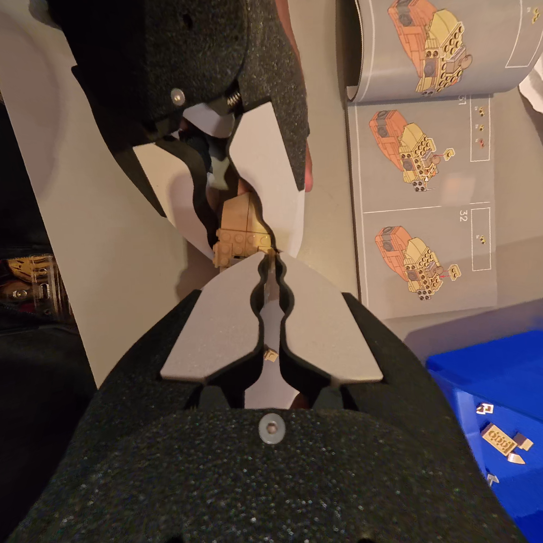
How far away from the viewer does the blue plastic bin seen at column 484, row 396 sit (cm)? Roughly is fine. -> 14
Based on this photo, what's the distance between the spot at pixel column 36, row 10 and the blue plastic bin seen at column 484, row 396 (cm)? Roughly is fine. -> 41
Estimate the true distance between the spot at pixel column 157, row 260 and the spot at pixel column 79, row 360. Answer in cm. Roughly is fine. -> 15
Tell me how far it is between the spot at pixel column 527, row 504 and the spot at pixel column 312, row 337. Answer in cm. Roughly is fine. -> 35
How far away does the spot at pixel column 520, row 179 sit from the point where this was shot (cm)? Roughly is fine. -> 20
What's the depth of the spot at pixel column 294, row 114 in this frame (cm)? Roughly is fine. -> 10
